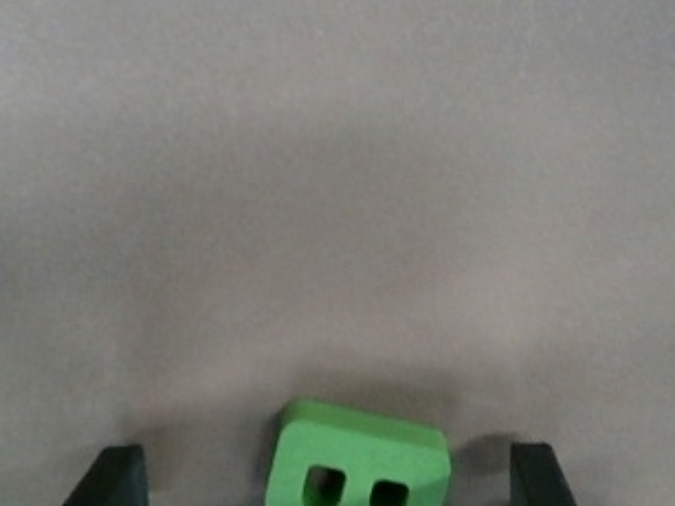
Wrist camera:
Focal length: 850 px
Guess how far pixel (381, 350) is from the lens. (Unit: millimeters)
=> 156 millimeters
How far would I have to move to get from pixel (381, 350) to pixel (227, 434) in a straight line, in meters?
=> 0.032 meters
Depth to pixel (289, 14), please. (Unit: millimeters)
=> 140 millimeters
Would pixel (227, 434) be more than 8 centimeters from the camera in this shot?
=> yes
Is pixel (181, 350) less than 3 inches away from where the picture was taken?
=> no
